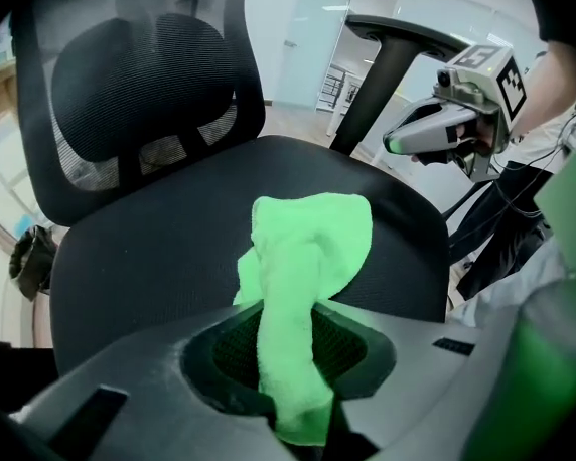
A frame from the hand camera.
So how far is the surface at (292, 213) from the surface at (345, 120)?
It's about 195 mm.
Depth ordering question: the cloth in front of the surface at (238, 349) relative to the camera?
No.
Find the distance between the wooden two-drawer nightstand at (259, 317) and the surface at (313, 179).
The camera can't see the wooden two-drawer nightstand from here.
